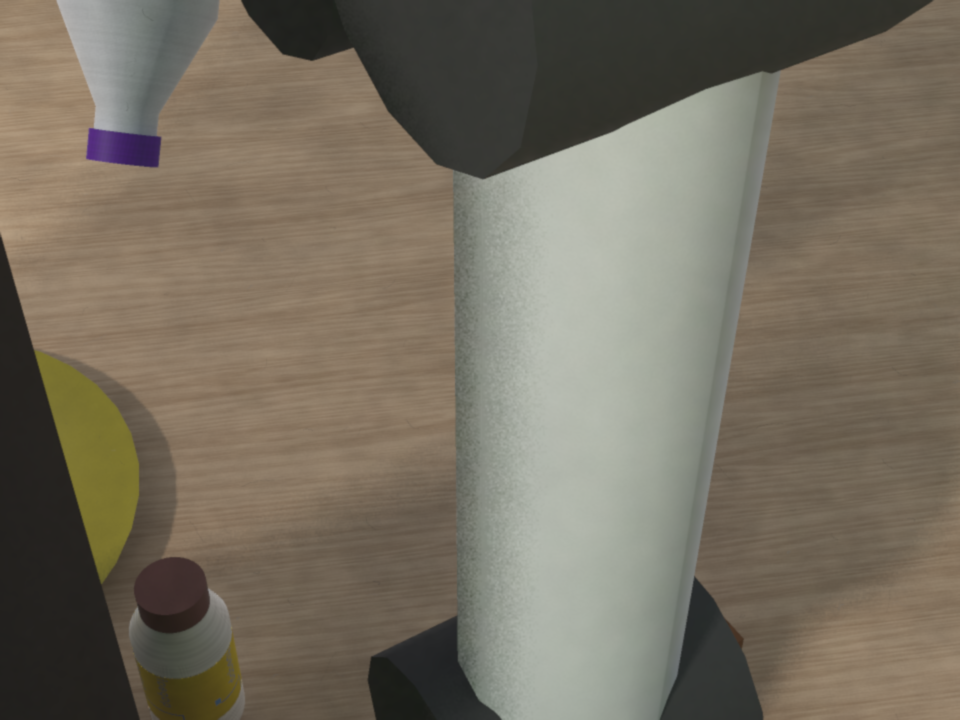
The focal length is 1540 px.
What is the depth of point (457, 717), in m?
0.498
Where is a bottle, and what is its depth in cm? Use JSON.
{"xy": [184, 645], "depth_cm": 64.6}
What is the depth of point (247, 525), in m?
0.782
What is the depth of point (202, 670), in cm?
65.6
